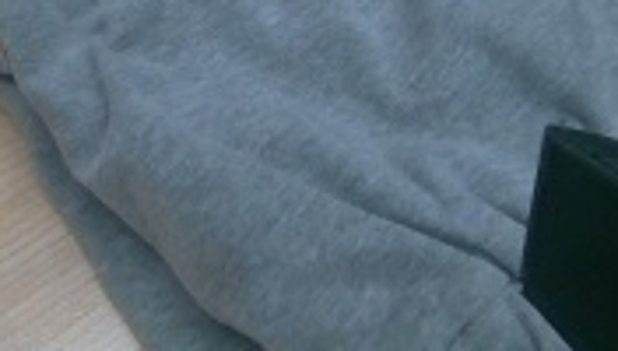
(1) What's the camera's distance to point [247, 300]? Roughly is fine. Answer in a sentence.
Solution: Seen from the camera, point [247, 300] lies at a depth of 7 inches.
(2) Tell me: point [475, 324] or point [282, 47], which is nearer the camera? Answer in a sentence.
Solution: Out of point [475, 324] and point [282, 47], closest to the camera is point [475, 324].
(3) How far off is point [398, 349] from whoever took this picture? Roughly is fine. Answer in a sentence.
Solution: Point [398, 349] sits 7 inches from the camera.
(4) Camera-to-point [310, 247] range? Roughly is fine. Answer in a sentence.
Solution: From the lens, point [310, 247] is about 7 inches away.
(5) What depth does the camera see point [15, 19] at? Roughly is fine. Answer in a sentence.
Solution: Point [15, 19] is at a depth of 8 inches.
(6) What distance separates point [152, 89] from the camera? Roughly is fine. Answer in a sentence.
Solution: Measured from the camera, point [152, 89] is 8 inches away.
(7) Could you work out the distance between point [310, 247] and point [152, 89]? Roughly is fine. Answer in a sentence.
Solution: Going straight from point [310, 247] to point [152, 89] covers 2 inches.
